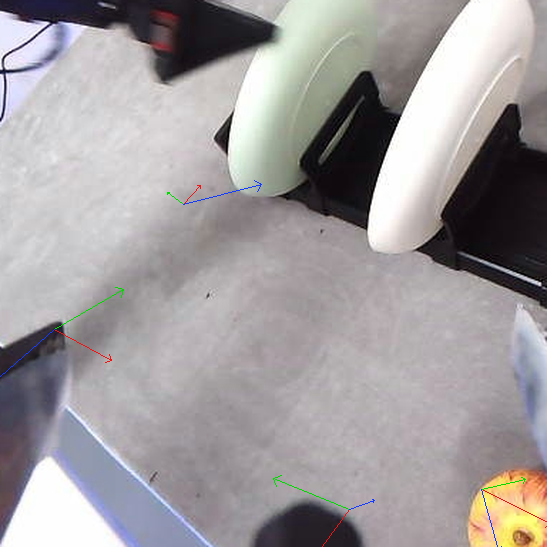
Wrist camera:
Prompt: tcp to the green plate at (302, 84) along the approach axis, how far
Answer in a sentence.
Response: In the gripper's forward direction, the gap from the tips to the green plate at (302, 84) measures 354 millimetres.

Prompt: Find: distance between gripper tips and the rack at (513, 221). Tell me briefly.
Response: Distance from the fingertips to the rack at (513, 221): 405 millimetres.

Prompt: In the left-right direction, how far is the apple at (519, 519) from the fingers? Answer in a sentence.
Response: Lining my fingers up with the apple at (519, 519) takes a sideways move of 18 millimetres right.

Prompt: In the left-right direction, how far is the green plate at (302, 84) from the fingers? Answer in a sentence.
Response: The off-center distance of the green plate at (302, 84) from the gripper centerline is 5 millimetres right.

